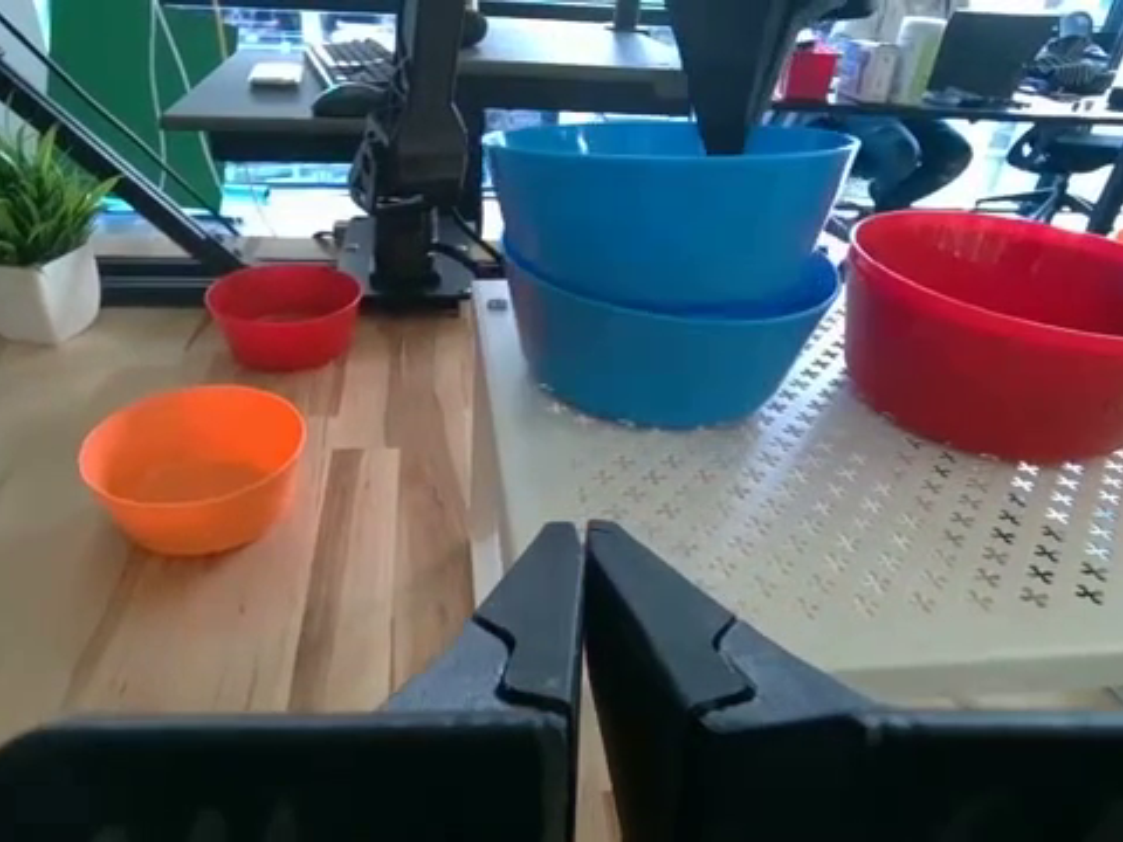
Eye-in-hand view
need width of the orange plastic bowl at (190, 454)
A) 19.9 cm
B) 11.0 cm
B) 11.0 cm
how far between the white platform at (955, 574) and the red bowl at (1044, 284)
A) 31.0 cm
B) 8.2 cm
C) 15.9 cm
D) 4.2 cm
C) 15.9 cm
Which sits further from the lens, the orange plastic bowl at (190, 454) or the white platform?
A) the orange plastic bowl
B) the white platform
A) the orange plastic bowl
